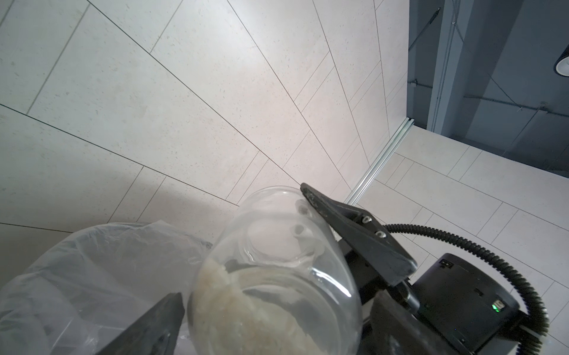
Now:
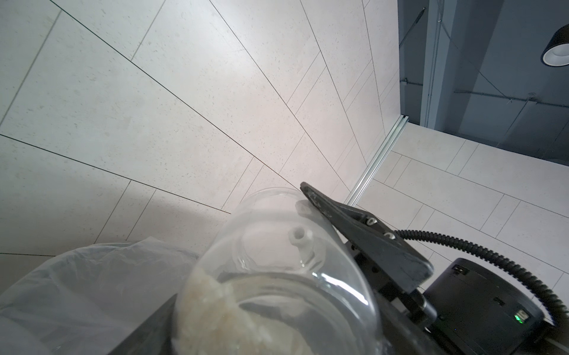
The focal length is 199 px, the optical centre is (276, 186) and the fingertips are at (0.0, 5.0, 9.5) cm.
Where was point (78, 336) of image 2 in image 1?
[97, 302]
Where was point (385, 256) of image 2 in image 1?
[374, 253]
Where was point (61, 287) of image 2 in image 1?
[85, 257]
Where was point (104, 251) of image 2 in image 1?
[120, 229]
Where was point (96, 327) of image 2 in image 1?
[114, 295]
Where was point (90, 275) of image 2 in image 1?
[109, 249]
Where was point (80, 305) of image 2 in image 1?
[101, 275]
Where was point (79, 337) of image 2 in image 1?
[98, 304]
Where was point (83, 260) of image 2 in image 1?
[103, 236]
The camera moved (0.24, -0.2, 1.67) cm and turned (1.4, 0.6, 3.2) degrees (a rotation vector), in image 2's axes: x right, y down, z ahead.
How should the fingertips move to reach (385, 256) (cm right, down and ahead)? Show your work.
Match in image 1: (374, 253)
Lens distortion: small
Corrected for the turn = (374, 253) rotated by (-1.4, -0.6, -3.2) degrees = (376, 253)
Parallax in x = 376 - 385 = -9 px, too small to triangulate
Depth ≈ 12.9 cm
Right of the camera ≈ 7.1 cm
Down from the camera ≈ 4.3 cm
Offset = (right, down, depth) - fingertips = (7.1, 4.3, 12.9) - (0.0, 5.0, 9.5) = (7.1, -0.7, 3.4) cm
Would closing now pinch that exact spot? no
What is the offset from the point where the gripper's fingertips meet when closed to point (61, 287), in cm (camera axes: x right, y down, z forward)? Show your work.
Match in image 1: (85, 257)
Lens distortion: small
Corrected for the turn = (85, 257) rotated by (-1.4, -0.6, -3.2) degrees = (84, 274)
Parallax in x = 84 - 61 = 23 px
Pixels from centre = 84 - 276 = -192 px
Depth = (focal length · move right - pixels from centre · move ahead) / parallax = (199 · 0.24 - (-192) · 1.67) / 23 = (47.76 - (-320.64)) / 23 = 368.4 / 23 = 16.0 cm
Right of the camera ≈ -17.4 cm
Down from the camera ≈ 7.6 cm
Offset = (right, down, depth) - fingertips = (-17.4, 7.6, 16.0) - (0.0, 5.0, 9.5) = (-17.4, 2.6, 6.5) cm
Would closing now pinch that exact spot? no
